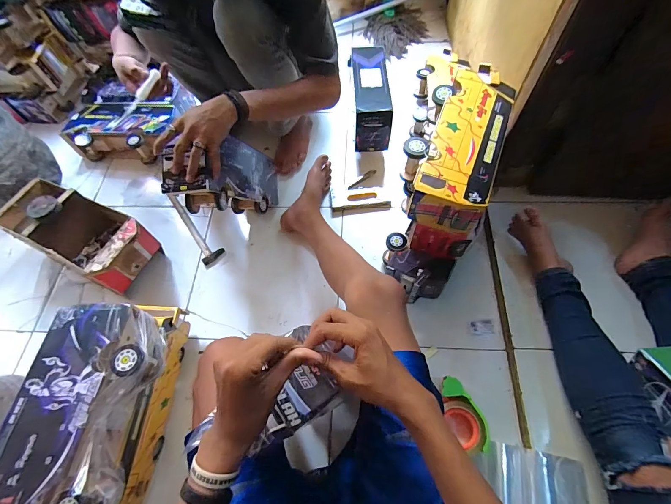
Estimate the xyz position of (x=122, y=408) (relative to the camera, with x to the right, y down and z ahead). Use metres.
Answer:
(-0.361, 0.264, 0.564)

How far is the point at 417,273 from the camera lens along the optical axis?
0.754 metres

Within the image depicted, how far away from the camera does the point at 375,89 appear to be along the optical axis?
939mm

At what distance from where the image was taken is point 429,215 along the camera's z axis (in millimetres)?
653

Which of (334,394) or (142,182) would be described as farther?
(142,182)

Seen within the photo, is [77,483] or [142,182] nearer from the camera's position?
[77,483]

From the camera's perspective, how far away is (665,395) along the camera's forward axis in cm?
57.9

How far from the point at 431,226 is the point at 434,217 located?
1.26 inches

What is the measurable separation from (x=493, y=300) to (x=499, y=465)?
0.345 meters

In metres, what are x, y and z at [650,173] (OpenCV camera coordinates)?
(0.711, -0.178, 0.753)

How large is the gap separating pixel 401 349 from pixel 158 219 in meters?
0.860

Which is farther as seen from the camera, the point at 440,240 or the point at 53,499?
the point at 440,240

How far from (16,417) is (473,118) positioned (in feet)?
3.094

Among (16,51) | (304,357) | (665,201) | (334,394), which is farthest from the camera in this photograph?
(16,51)

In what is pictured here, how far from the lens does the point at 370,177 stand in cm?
100.7

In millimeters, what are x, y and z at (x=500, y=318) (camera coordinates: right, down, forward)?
(392, 157, 790)

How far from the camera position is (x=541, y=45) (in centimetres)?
64.4

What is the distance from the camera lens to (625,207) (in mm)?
792

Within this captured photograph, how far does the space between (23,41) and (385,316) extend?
4.531ft

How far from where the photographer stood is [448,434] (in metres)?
0.332

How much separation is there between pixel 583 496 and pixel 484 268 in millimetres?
473

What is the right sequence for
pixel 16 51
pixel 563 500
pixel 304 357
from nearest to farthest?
pixel 304 357
pixel 563 500
pixel 16 51

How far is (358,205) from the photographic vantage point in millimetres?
974
